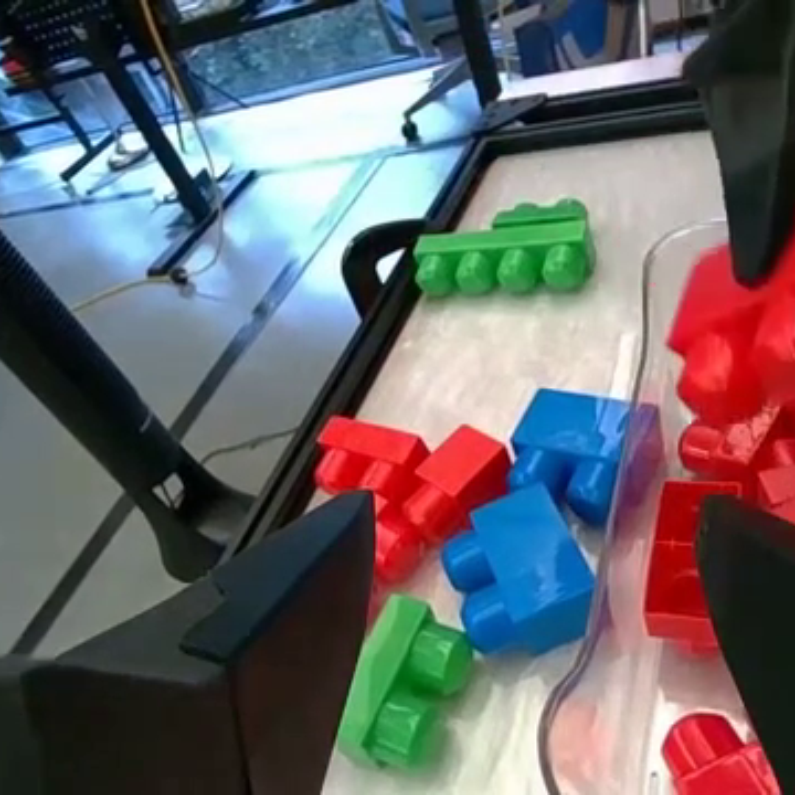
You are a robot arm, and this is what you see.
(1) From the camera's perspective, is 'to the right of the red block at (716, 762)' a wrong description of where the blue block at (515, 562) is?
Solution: yes
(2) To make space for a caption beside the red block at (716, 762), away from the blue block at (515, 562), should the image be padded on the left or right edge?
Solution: right
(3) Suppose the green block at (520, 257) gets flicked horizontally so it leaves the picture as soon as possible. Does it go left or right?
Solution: right
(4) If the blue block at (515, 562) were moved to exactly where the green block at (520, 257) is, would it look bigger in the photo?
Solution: no
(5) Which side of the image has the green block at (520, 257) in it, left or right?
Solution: right
